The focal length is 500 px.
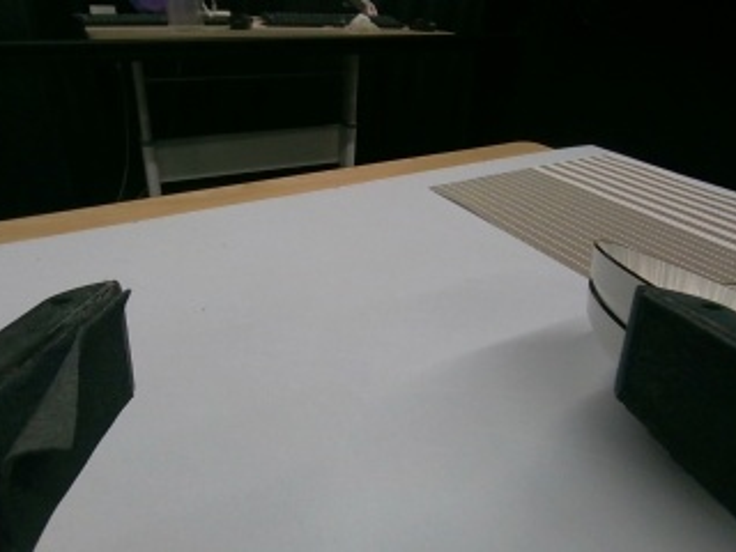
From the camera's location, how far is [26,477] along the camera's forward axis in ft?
0.193

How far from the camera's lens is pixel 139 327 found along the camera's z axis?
11.58 inches

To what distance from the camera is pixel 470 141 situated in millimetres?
1601

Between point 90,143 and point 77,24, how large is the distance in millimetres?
421

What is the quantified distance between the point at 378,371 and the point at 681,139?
100.0cm

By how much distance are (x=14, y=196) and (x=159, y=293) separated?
1.459 meters

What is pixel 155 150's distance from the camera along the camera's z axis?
1565 mm

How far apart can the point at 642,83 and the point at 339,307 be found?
104.1 centimetres

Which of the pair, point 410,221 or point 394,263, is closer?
point 394,263

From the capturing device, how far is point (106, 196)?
1.633 metres

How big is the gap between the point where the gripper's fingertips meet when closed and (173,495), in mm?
146

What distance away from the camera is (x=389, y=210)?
1.551 ft

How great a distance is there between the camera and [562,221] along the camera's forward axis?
1.551 ft

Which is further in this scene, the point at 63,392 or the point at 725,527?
the point at 725,527

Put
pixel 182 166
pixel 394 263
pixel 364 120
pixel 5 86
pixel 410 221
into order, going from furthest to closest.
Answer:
pixel 364 120, pixel 182 166, pixel 5 86, pixel 410 221, pixel 394 263

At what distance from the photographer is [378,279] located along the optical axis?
0.365 metres

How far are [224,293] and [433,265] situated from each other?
15.9 cm

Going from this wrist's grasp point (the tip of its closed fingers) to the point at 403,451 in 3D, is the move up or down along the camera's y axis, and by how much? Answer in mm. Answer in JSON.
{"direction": "down", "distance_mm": 74}

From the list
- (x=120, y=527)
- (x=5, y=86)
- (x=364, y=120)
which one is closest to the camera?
(x=120, y=527)

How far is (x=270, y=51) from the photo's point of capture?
1212mm

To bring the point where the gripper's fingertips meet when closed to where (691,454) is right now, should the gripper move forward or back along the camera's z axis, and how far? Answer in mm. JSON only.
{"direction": "back", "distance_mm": 37}

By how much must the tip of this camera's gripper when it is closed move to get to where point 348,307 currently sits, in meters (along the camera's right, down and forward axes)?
(-0.013, 0.013, 0.217)

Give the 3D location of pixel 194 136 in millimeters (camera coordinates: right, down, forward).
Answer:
(-606, -485, 1691)

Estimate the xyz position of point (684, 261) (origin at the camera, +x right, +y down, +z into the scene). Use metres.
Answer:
(0.253, -0.012, 0.422)

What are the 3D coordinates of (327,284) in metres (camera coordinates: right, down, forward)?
(-0.029, 0.006, 0.353)

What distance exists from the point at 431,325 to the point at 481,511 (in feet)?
0.428

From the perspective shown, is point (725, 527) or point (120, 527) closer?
point (120, 527)
